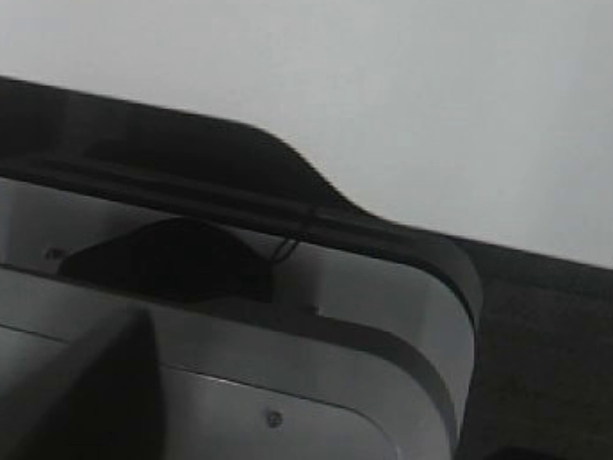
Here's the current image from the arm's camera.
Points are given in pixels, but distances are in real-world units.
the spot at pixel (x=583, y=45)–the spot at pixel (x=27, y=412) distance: 22.9cm
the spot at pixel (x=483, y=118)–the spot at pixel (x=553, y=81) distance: 2.6cm
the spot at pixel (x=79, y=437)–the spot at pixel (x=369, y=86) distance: 21.5cm
